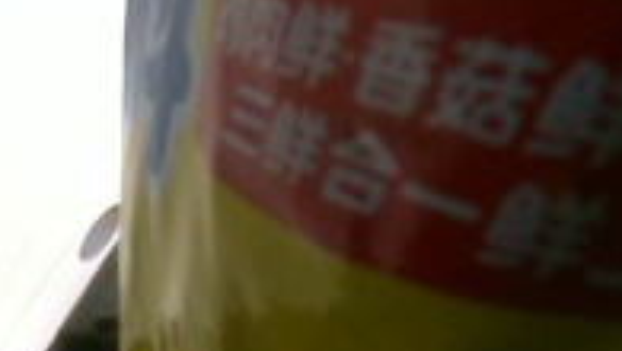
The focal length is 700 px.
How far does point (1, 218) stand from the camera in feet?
1.25

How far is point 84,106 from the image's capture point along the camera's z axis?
1.293ft

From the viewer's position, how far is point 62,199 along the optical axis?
0.44m

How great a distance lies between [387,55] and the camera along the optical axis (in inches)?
1.98

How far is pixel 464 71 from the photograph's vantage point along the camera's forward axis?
0.05m

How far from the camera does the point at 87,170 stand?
44.6 centimetres
